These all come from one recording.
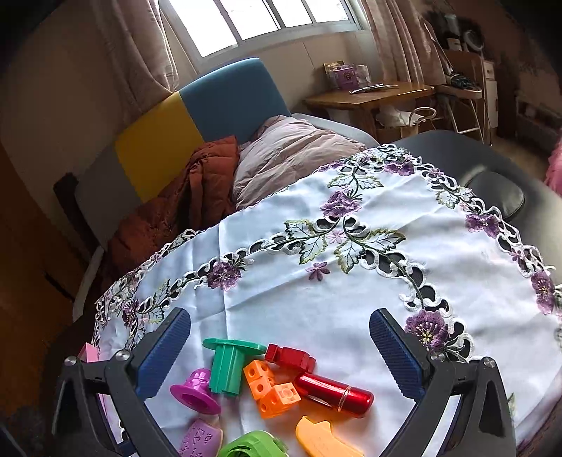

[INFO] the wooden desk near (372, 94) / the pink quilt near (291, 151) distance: 21.6 in
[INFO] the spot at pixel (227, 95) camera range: 27.6 in
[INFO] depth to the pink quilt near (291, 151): 20.1 in
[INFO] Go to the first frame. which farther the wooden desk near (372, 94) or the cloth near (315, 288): The wooden desk
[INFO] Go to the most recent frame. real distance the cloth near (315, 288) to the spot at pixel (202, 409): 7.6 in
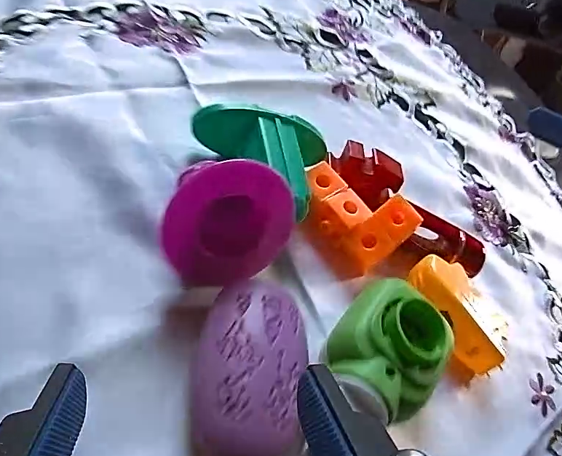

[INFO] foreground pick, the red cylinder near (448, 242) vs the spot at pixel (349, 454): The spot at pixel (349, 454)
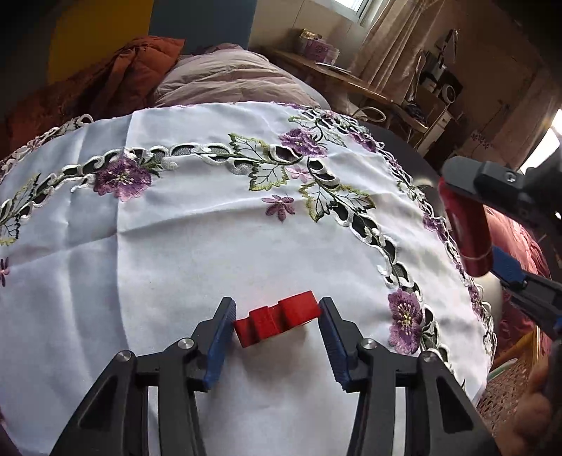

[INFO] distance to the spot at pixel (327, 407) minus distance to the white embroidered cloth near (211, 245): -1.5 in
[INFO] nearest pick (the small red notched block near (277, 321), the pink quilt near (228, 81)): The small red notched block
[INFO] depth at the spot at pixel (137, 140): 6.8 in
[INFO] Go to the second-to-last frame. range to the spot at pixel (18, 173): 6.9 in
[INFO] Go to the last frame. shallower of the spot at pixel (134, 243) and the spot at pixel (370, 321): The spot at pixel (134, 243)
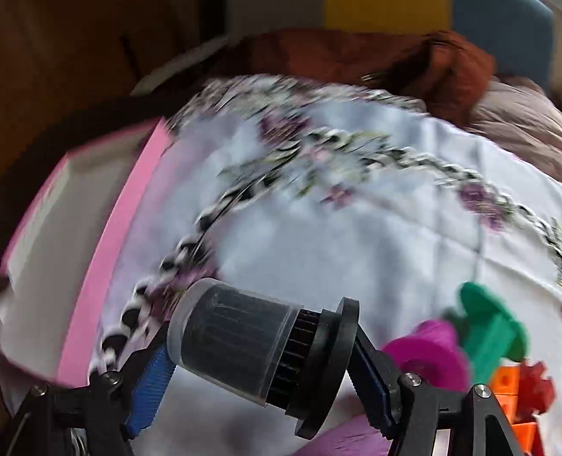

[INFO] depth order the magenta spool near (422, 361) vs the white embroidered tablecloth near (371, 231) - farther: The white embroidered tablecloth
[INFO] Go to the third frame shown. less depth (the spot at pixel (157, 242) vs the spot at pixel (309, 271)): The spot at pixel (157, 242)
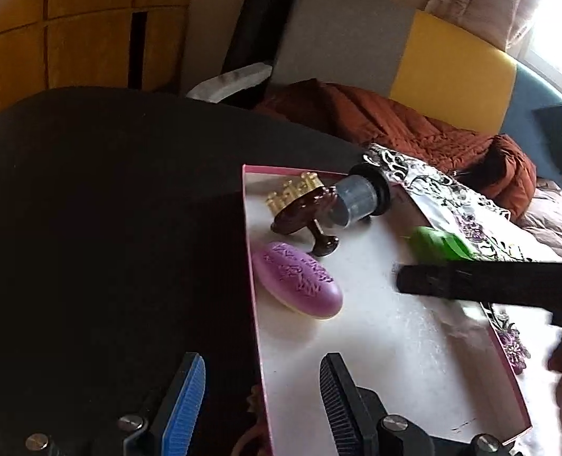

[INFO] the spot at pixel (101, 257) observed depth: 9.0 in
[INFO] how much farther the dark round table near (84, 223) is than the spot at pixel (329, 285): 1.4 in
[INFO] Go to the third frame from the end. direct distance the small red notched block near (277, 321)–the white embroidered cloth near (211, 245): 2.8 in
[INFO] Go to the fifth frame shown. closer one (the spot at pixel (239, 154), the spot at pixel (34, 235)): The spot at pixel (34, 235)
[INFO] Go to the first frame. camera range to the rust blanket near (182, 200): 24.0 in
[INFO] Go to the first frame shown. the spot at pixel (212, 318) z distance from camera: 10.6 in
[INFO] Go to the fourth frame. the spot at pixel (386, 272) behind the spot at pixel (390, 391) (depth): 4.4 in
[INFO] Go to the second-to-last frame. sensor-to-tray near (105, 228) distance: 7.1 in
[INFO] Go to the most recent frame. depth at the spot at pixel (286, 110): 32.2 in
